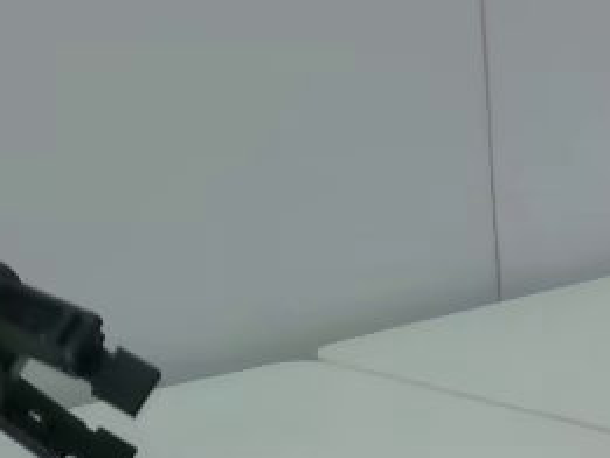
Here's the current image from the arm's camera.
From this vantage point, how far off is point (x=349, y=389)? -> 81.8 centimeters
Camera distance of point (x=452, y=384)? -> 80.6 centimeters
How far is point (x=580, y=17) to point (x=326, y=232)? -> 25.2 centimeters
